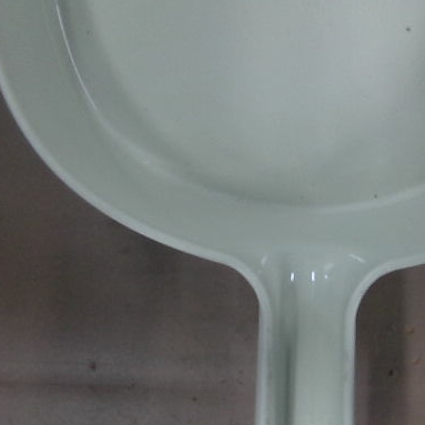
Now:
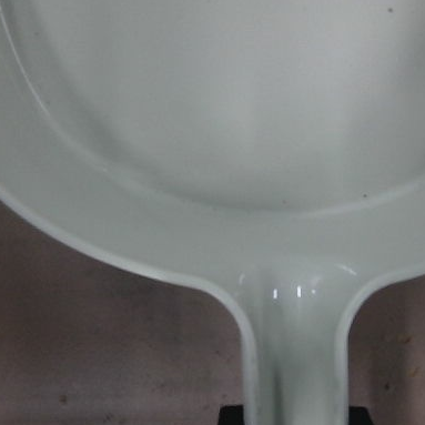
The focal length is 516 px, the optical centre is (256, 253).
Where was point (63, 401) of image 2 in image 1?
[92, 368]
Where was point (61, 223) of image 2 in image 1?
[116, 200]
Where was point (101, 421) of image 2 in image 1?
[126, 388]
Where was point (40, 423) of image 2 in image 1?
[69, 387]
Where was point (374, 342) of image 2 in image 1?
[381, 331]
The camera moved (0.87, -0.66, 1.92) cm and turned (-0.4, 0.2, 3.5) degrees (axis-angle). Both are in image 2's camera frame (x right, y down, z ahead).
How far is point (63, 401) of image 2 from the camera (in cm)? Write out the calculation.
In image 1: (92, 368)
Lens distortion: small
With the camera's turn undone = (92, 368) rotated by (0.4, -0.2, -3.5) degrees = (97, 374)
Shift in x = 97 - 63 = 34 px
Pixels from centre = 97 - 256 = -159 px
Depth = (focal length × move right - pixels from centre × move ahead) / shift = (516 × 0.87 - (-159) × 1.92) / 34 = (448.92 - (-305.28)) / 34 = 754.2 / 34 = 22.2 cm
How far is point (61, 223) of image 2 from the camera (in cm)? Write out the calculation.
In image 1: (116, 200)
Lens distortion: small
With the camera's turn undone = (116, 200) rotated by (0.4, -0.2, -3.5) degrees = (111, 205)
Shift in x = 111 - 61 = 50 px
Pixels from centre = 111 - 256 = -145 px
Depth = (focal length × move right - pixels from centre × move ahead) / shift = (516 × 0.87 - (-145) × 1.92) / 50 = (448.92 - (-278.4)) / 50 = 727.32 / 50 = 14.5 cm
